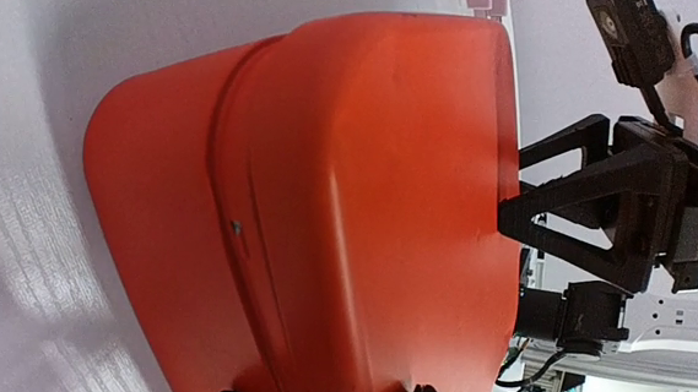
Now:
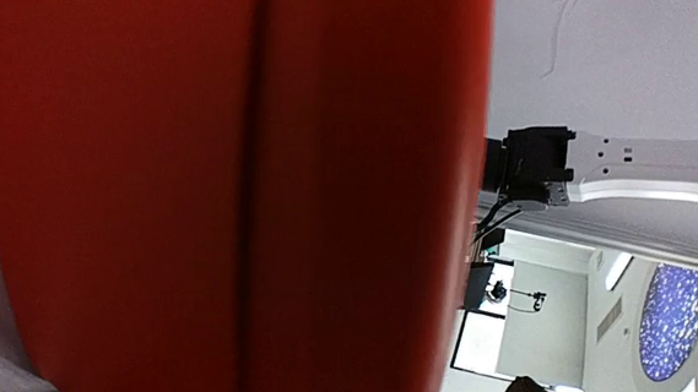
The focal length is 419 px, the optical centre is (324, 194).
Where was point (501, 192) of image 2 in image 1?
[558, 344]
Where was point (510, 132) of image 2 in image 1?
[571, 285]
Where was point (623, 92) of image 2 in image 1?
hidden
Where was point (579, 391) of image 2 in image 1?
out of view
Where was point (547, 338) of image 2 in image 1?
out of view
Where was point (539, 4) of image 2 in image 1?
hidden
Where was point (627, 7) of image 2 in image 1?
hidden
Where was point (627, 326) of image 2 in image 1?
out of view
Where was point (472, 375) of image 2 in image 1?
out of view
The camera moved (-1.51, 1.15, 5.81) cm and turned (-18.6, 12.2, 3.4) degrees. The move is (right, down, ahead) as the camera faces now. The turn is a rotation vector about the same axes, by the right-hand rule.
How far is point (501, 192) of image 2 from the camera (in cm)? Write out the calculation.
Same point in image 1: (558, 344)
Lens distortion: too large to triangulate
Estimated depth ≈ 42.9 cm
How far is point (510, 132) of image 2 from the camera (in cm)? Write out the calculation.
Same point in image 1: (571, 285)
Lens distortion: too large to triangulate
Estimated depth ≈ 43.5 cm
